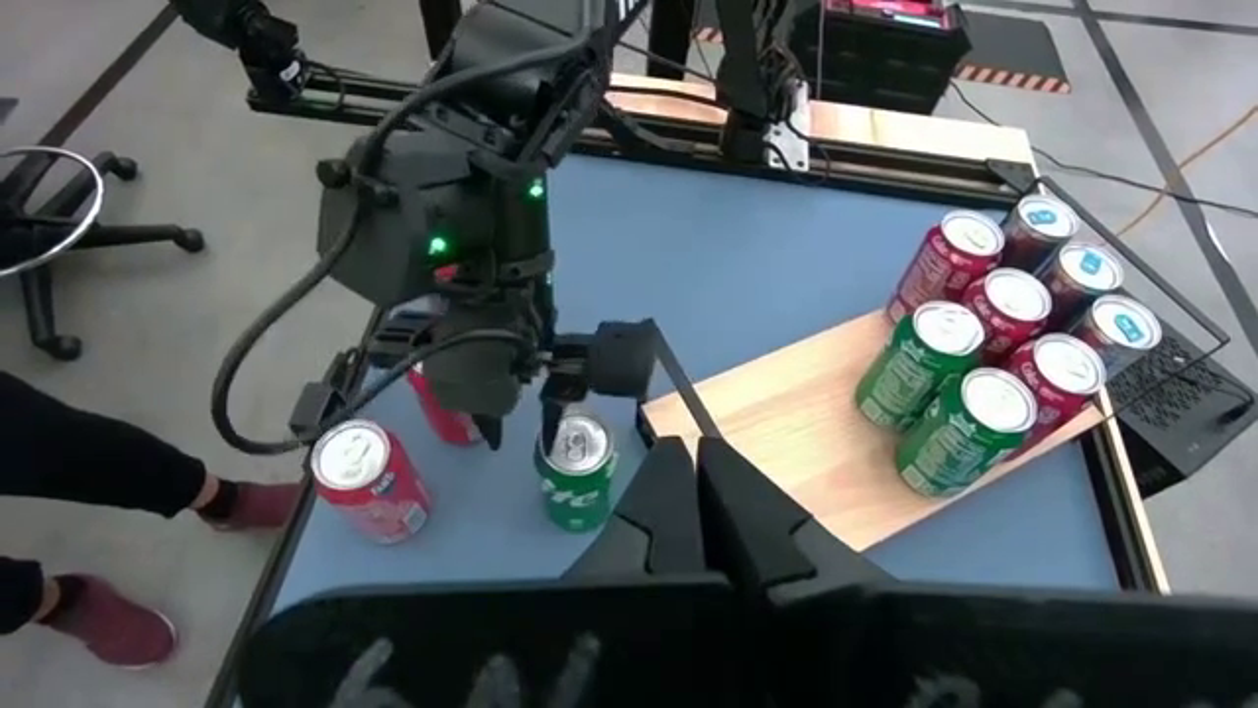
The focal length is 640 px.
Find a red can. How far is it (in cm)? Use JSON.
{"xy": [1007, 297], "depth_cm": 51.7}
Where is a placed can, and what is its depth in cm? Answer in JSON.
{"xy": [958, 254], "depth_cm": 54.8}
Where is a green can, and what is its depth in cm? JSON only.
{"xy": [968, 433], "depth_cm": 45.7}
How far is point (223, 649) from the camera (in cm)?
123.4
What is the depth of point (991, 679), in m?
0.038
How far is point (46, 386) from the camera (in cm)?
151.8
